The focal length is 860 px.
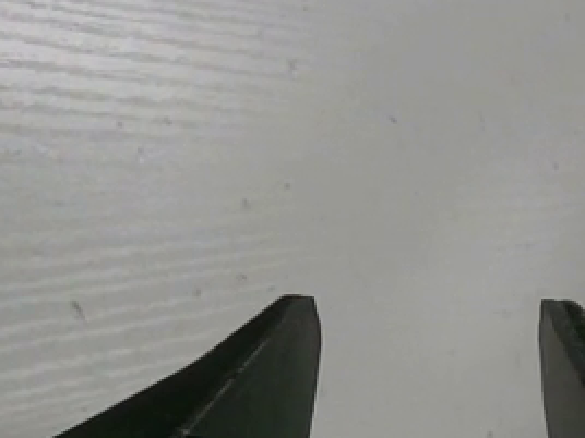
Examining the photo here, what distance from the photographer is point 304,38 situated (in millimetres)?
248

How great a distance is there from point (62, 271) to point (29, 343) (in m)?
0.017

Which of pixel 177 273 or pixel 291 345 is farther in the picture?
pixel 177 273

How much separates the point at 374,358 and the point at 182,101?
0.093m

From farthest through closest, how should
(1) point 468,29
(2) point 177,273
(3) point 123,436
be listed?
(1) point 468,29 > (2) point 177,273 > (3) point 123,436

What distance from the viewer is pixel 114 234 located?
20.9 cm

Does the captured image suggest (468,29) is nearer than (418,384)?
No

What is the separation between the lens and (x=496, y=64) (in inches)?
11.87

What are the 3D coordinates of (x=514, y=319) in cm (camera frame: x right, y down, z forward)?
(7.8, 3.6, 29.6)

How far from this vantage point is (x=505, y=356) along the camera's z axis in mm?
290

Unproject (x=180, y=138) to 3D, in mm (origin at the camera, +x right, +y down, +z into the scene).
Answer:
(-27, -20, 221)

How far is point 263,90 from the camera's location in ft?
0.781

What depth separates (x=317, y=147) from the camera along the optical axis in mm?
247

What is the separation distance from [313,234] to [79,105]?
72 millimetres

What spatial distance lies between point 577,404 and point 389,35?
18.9 cm

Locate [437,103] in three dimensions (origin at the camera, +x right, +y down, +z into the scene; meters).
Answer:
(0.048, -0.038, 0.281)

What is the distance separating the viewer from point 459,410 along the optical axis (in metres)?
0.274

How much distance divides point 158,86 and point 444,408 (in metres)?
0.133

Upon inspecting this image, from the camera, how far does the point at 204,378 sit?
10.8 cm

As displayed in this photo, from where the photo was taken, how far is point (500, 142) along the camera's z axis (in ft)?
0.979

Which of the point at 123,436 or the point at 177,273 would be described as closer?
the point at 123,436

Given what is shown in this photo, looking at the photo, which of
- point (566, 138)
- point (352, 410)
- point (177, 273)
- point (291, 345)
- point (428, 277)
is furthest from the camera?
point (566, 138)

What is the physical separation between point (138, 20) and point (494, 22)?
14.1 cm
